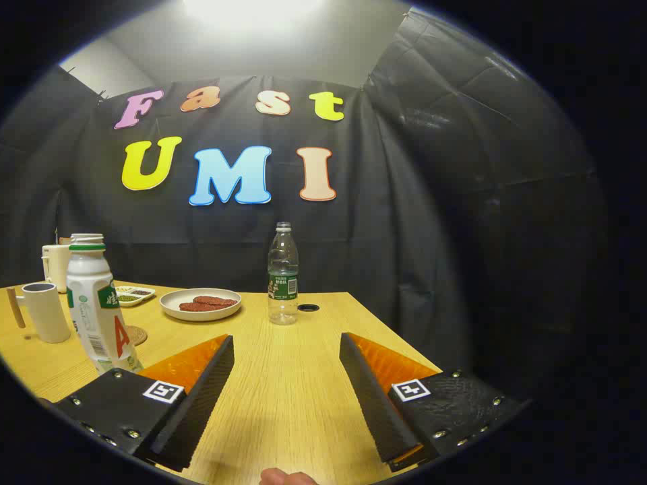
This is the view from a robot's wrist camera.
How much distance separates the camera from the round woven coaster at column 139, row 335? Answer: 239 mm
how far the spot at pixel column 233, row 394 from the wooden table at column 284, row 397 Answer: 56 mm
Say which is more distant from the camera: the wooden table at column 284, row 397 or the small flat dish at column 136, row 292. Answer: The small flat dish
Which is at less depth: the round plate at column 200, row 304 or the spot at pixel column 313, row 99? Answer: The round plate at column 200, row 304
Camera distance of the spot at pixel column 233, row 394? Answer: 168 mm
